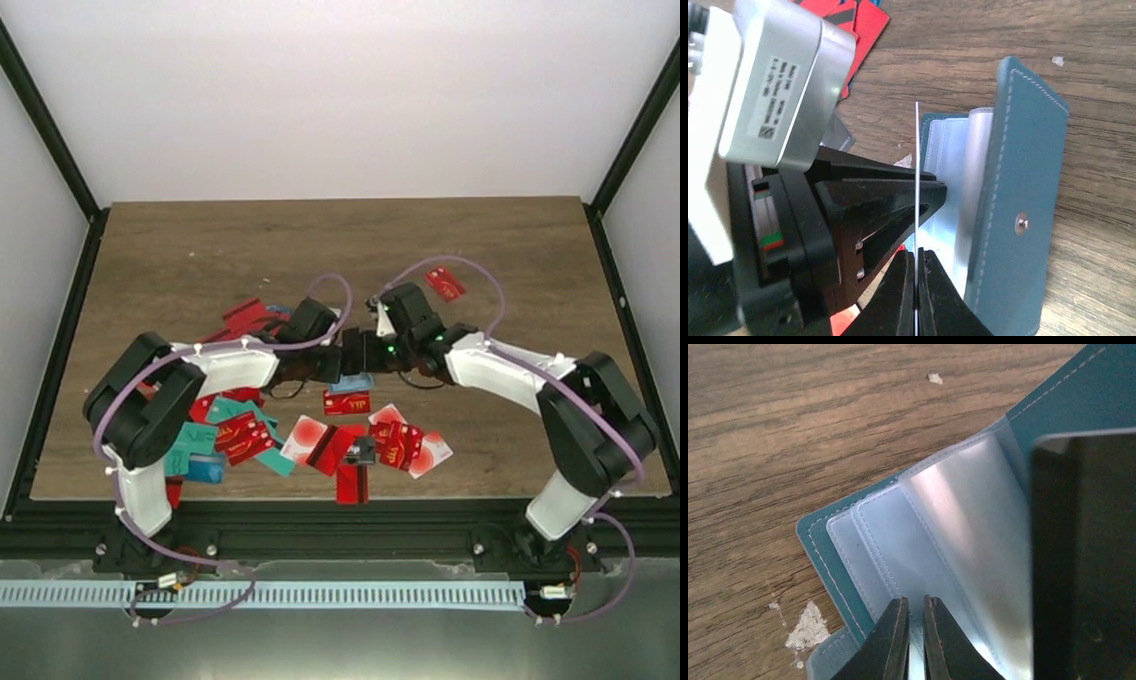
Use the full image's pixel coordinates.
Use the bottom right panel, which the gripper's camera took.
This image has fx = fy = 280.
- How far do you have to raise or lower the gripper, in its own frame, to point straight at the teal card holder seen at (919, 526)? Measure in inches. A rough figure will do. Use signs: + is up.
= 1
